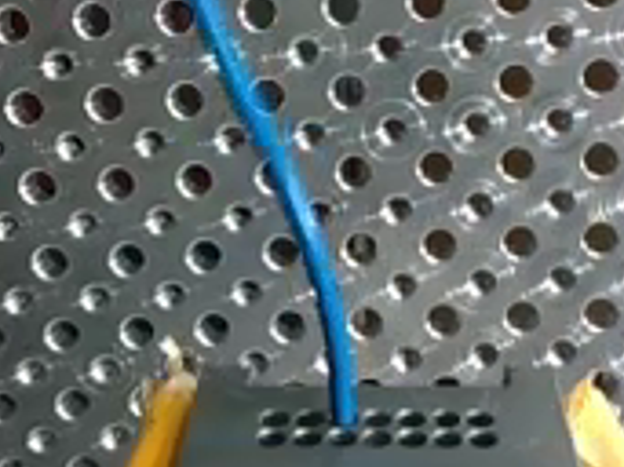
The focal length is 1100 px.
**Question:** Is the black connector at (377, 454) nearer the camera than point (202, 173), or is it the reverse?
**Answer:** the black connector at (377, 454)

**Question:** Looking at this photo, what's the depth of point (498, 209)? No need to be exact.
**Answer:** around 270 mm

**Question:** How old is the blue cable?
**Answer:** The photo can't show how old the blue cable is.

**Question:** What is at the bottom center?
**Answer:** It is a dark rectangular block with two rows of small holes.

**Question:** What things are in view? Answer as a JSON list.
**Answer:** ["blue cable", "perforated metal surface", "dark block with two rows of holes", "two yellow-orange gripper fingertips"]

